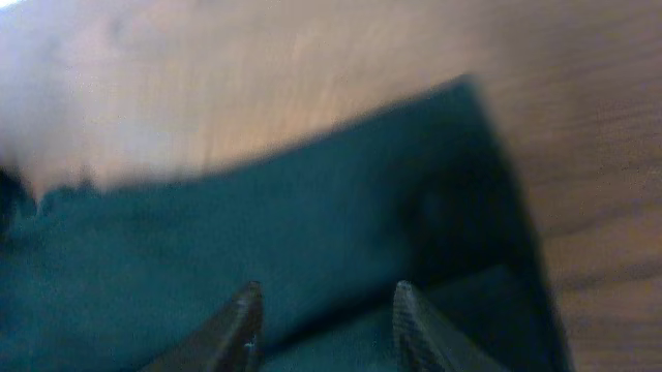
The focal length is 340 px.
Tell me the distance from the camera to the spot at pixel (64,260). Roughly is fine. Approximately 10 inches.
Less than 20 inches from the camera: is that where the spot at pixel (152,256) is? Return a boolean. true
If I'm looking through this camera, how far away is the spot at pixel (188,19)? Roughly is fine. About 12 inches.
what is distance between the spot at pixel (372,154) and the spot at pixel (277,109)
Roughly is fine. Looks like 3 inches.
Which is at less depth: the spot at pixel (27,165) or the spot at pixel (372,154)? The spot at pixel (372,154) is nearer the lens.
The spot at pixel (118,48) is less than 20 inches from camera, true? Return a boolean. true
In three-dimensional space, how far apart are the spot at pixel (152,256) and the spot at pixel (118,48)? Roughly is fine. Around 9 inches.
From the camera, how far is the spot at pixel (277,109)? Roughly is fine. Looks like 9 inches.
